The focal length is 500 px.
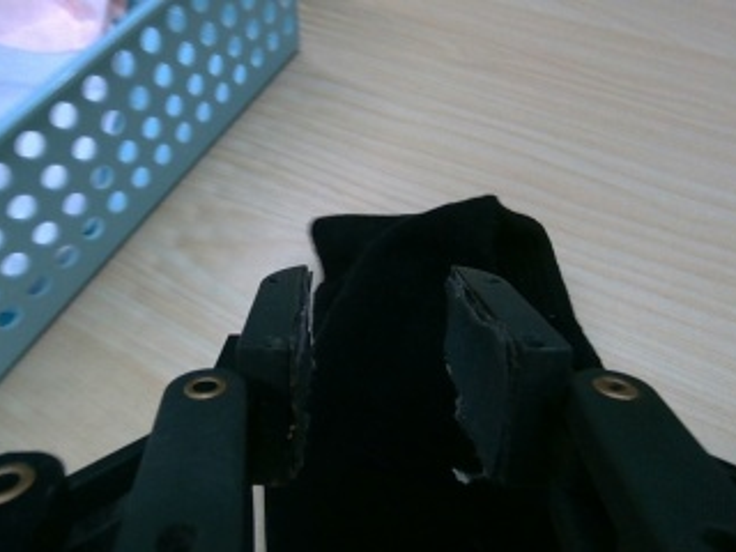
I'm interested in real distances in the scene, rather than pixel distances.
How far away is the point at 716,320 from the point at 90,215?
24.8 centimetres

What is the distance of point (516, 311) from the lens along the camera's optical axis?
0.09 metres

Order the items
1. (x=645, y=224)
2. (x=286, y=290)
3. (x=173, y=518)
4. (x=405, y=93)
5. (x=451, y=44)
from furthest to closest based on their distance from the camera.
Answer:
(x=451, y=44), (x=405, y=93), (x=645, y=224), (x=286, y=290), (x=173, y=518)

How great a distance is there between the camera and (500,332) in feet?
0.26

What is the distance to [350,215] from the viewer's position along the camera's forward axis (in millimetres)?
224

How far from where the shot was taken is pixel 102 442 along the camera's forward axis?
173 mm

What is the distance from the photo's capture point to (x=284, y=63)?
27.3 centimetres

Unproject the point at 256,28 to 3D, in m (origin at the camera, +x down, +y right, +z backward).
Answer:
(-0.118, -0.053, -0.235)

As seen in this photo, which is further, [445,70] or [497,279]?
[445,70]

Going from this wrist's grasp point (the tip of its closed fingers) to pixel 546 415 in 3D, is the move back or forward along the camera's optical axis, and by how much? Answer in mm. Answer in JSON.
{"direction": "back", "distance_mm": 37}

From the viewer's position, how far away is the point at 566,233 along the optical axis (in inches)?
8.81

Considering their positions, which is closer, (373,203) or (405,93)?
(373,203)

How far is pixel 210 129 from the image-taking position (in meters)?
0.24

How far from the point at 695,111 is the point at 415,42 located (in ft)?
0.49

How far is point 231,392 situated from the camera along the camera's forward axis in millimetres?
68

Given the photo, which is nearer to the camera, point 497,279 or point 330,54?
point 497,279

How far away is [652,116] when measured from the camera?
0.857 ft

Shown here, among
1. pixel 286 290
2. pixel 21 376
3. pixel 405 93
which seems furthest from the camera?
pixel 405 93

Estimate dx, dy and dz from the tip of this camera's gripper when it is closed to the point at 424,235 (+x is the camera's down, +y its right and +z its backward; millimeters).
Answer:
(-22, 21, -87)

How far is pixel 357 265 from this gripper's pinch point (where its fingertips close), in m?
0.08

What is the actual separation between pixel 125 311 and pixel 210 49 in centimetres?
11.8

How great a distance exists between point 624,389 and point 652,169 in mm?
209

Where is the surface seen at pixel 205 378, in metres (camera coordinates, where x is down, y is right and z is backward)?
(0.015, -0.023, -0.070)

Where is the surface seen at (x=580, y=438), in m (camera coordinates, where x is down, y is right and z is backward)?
(0.021, 0.027, -0.065)

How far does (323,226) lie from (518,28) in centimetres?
18.1

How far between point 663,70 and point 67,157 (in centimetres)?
29.5

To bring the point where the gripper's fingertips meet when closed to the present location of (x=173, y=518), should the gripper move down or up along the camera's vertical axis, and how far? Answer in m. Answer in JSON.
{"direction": "down", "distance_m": 0.017}
